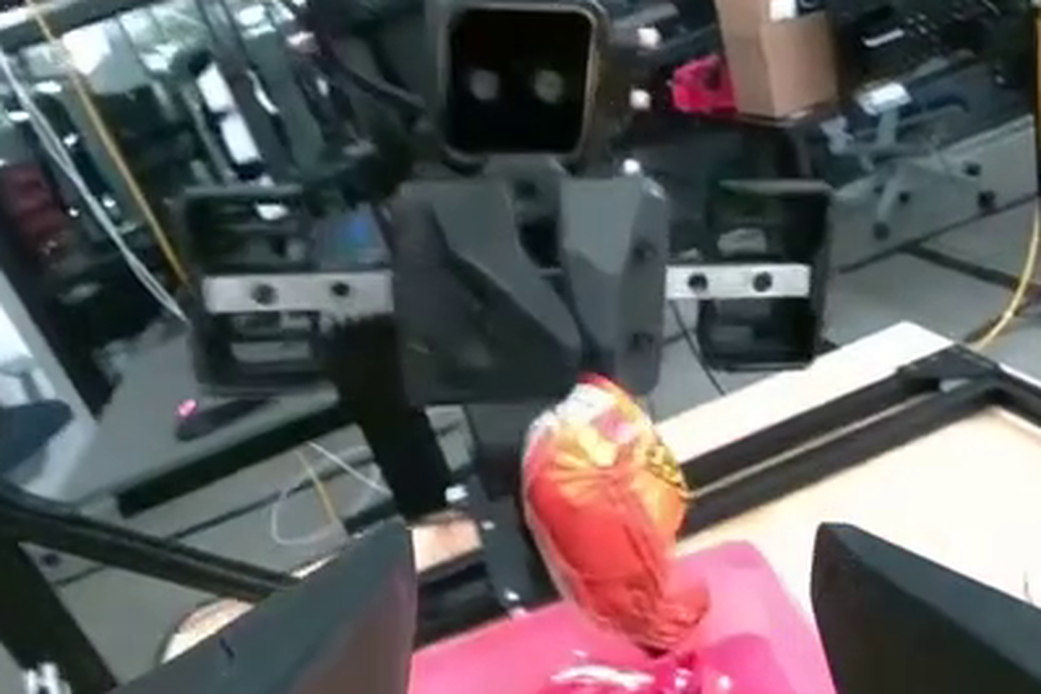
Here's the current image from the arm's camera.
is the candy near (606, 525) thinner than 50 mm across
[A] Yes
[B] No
A
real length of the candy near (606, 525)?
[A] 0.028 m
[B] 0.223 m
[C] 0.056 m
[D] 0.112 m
C
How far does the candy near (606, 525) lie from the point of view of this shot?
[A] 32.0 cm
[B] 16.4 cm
B
